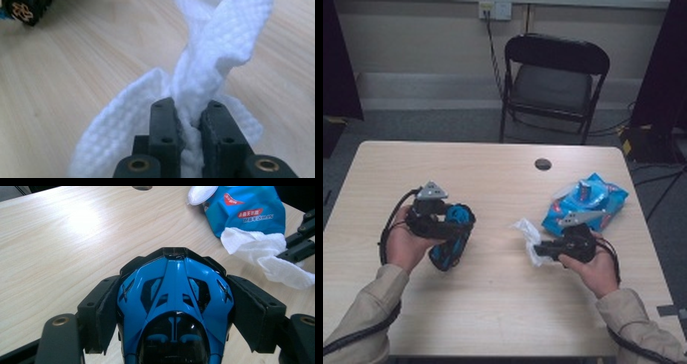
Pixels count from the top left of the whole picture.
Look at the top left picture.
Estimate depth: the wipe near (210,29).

10.1 centimeters.

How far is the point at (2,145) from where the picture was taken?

18.3 centimeters.

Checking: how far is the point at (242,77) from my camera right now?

16.9 centimeters.

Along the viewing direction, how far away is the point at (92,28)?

23.1 centimeters.

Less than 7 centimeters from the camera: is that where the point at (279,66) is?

No.

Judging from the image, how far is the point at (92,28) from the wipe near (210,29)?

15.1 centimeters.

